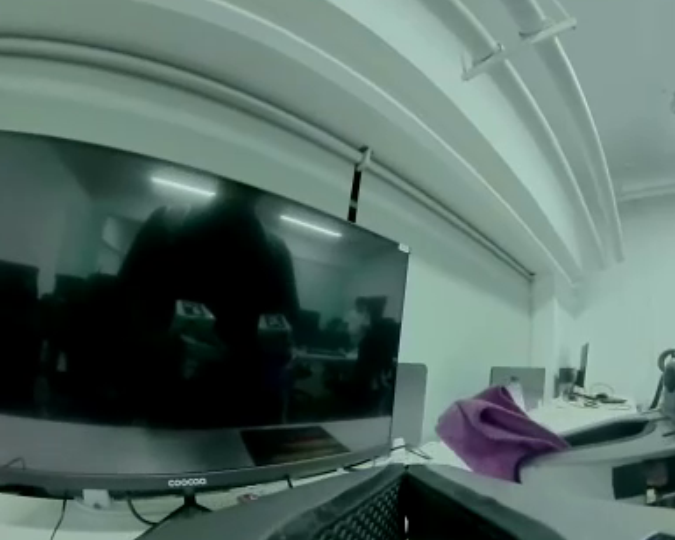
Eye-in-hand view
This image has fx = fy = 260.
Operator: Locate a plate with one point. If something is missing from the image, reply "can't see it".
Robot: can't see it
Operator: What's the range from the camera to the surface at [542, 363]?
Robot: Roughly 151.3 centimeters
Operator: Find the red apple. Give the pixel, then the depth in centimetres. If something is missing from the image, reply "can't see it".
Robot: can't see it
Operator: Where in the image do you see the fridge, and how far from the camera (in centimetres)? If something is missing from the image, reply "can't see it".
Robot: can't see it
